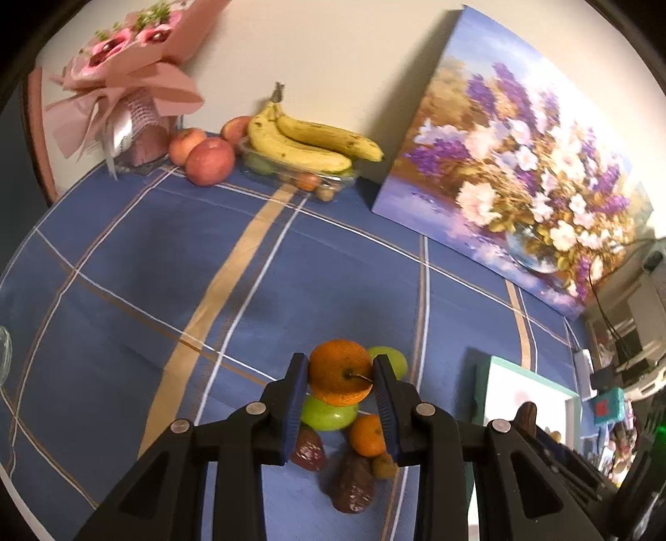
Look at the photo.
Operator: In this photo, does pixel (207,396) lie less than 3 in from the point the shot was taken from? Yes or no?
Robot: No
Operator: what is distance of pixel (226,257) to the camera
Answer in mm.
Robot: 266 mm
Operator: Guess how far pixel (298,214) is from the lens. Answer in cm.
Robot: 33.5 cm
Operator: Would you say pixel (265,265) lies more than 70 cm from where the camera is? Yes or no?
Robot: No
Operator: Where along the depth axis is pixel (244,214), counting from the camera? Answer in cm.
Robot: 30.9 cm
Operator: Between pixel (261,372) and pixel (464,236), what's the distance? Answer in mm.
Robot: 367 mm
